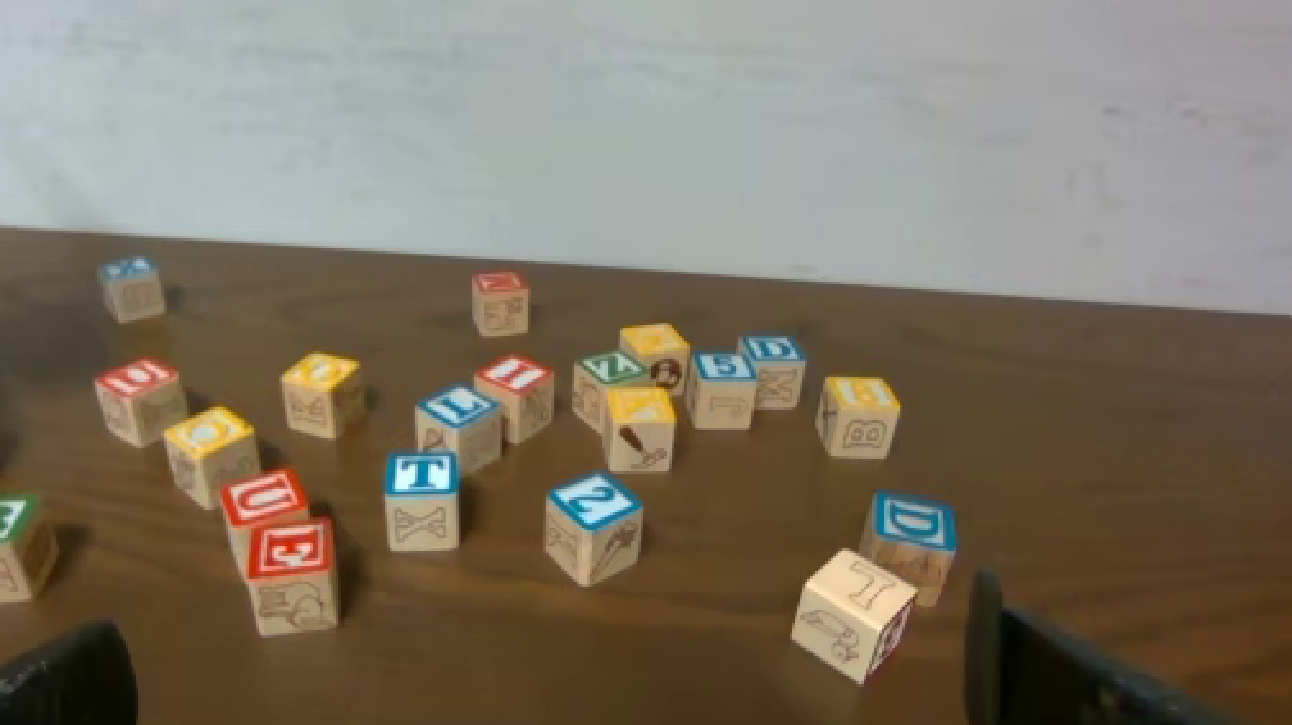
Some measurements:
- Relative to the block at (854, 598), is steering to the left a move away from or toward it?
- Away from.
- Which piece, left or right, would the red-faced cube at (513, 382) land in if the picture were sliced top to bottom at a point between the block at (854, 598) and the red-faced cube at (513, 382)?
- Left.
